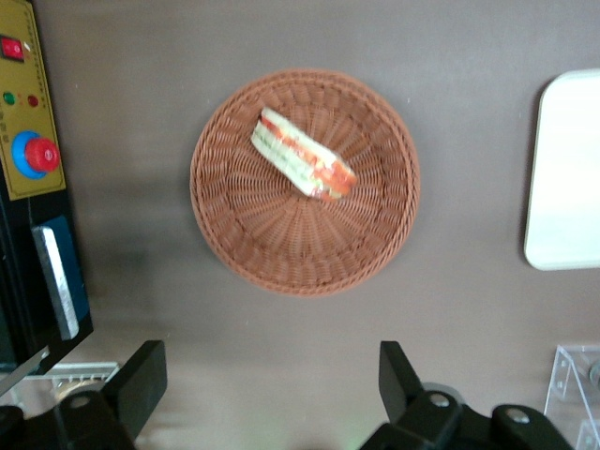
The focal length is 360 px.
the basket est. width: 11.5 inches
